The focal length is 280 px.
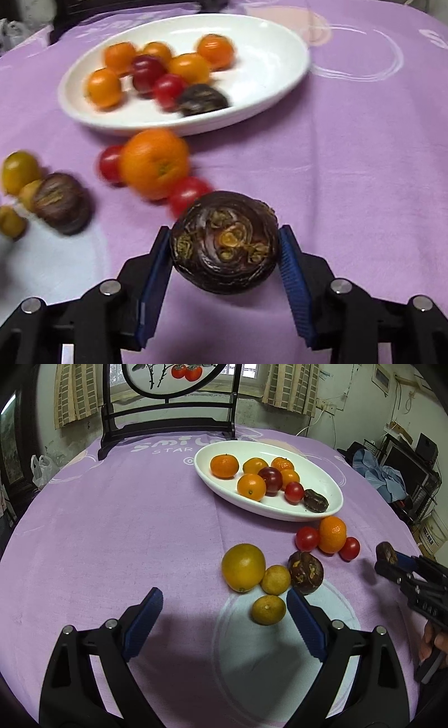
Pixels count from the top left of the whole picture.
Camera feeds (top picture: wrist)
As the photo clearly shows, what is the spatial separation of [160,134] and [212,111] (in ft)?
0.166

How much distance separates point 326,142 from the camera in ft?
0.670

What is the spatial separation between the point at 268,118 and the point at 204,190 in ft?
0.335

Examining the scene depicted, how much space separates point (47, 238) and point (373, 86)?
0.312m

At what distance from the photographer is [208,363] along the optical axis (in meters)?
0.118

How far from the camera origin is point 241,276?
10.4cm

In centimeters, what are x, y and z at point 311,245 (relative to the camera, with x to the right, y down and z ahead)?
(5.0, 3.6, 15.5)

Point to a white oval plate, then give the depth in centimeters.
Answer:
[268,54], 28.7 centimeters

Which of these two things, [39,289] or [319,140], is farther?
[319,140]

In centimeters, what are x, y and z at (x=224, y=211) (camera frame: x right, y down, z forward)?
(0.0, 1.2, 11.1)

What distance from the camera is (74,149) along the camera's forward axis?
0.227 m

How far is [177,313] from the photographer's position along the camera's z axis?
0.137 meters

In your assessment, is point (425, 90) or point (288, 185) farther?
point (425, 90)

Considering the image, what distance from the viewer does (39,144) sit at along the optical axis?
0.237 m

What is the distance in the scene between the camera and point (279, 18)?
354 mm

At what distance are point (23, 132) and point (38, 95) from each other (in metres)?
0.080

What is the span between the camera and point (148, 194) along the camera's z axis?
0.171 m

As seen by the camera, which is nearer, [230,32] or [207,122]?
[207,122]
